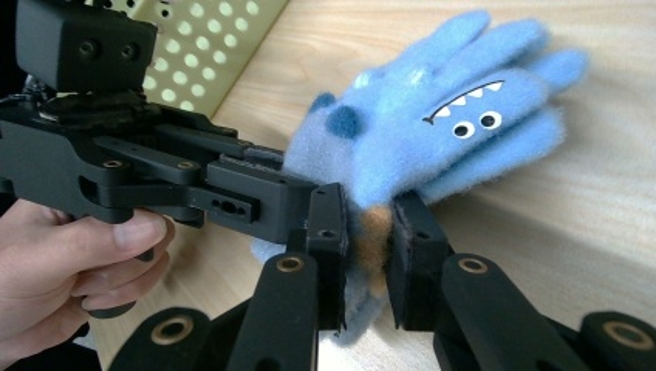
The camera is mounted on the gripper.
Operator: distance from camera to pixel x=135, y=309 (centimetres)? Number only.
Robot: 23.3
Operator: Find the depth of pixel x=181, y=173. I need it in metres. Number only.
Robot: 0.115
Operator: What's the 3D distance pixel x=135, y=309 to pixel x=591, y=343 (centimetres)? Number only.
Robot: 26.0
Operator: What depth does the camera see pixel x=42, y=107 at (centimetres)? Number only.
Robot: 13.0
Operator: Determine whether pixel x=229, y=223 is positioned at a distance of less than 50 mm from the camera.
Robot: Nope
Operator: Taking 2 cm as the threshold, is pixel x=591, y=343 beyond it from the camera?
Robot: Yep
